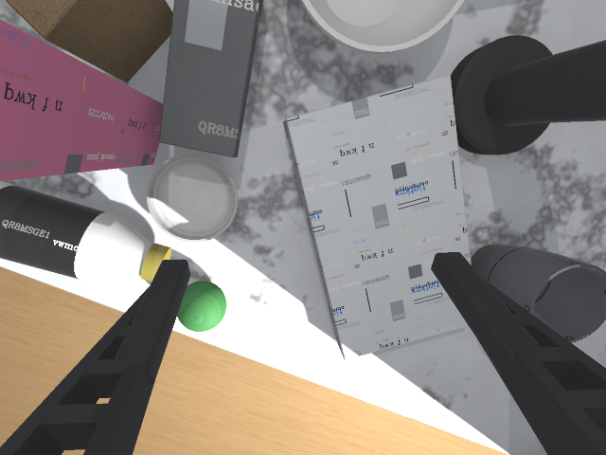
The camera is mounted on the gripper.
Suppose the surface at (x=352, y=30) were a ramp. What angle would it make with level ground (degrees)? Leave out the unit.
45
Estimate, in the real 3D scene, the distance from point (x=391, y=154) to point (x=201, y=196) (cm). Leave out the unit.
16.0
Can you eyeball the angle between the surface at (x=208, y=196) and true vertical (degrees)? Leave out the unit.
90
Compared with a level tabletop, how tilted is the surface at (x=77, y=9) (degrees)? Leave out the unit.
90
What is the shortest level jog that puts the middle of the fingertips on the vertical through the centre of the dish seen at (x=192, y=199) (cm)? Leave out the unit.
7.0
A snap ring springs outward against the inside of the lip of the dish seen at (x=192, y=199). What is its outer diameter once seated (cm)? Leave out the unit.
6.9
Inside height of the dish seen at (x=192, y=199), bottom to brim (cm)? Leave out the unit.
1.2
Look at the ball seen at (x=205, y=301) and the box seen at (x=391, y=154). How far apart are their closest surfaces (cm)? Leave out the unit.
8.8
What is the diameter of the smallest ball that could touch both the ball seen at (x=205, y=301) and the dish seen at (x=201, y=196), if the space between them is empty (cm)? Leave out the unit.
3.5
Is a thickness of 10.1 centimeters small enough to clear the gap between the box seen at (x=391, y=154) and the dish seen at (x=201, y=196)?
No.
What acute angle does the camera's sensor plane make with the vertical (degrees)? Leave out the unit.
74
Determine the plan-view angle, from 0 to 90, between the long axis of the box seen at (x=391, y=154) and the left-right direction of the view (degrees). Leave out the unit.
76
